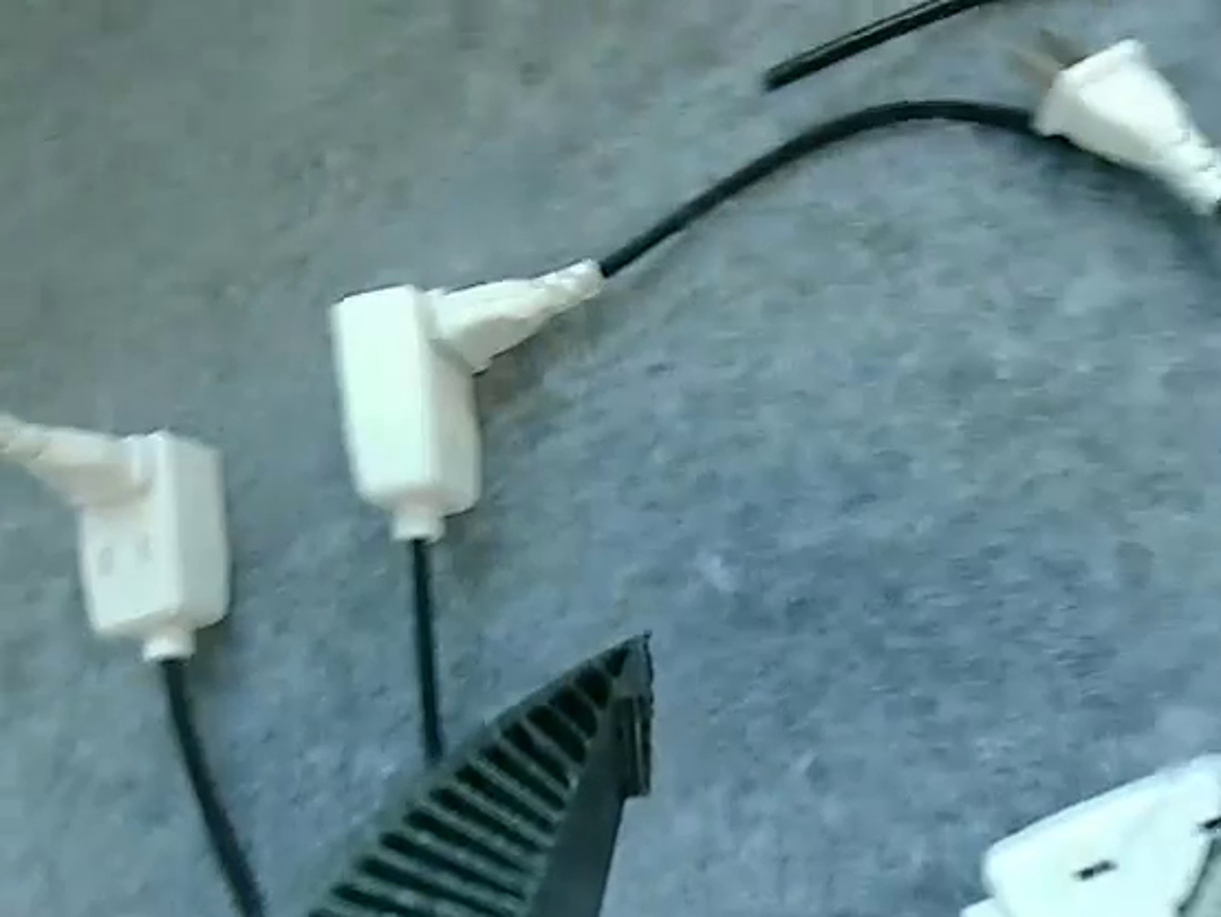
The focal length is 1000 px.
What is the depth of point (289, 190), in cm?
27.5
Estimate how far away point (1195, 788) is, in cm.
16.7
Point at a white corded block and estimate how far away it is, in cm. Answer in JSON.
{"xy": [1089, 882], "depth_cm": 16.9}
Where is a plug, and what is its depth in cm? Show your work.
Position in the image: (1109, 104)
Edges: (1110, 160), (1155, 69)
Span in pixels = √((1155 - 1110)² + (160 - 69)²) = 102 px
True span ≈ 2.0 cm
Depth = focal length · true span / span in pixels = 1000 · 2.0 / 102 = 19.6 cm
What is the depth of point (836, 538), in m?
0.211
